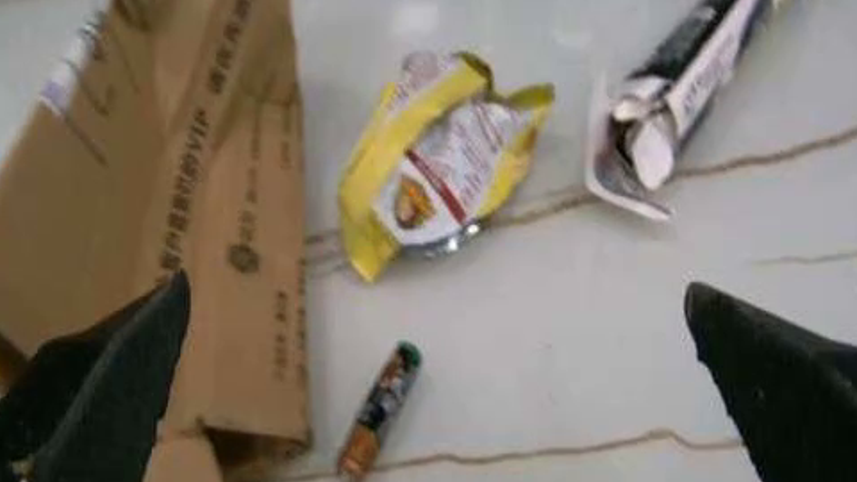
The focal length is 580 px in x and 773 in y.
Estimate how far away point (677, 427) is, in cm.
17.7
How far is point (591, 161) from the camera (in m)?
0.229
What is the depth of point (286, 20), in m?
0.266
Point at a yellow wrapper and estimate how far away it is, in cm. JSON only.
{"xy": [440, 163], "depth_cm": 22.8}
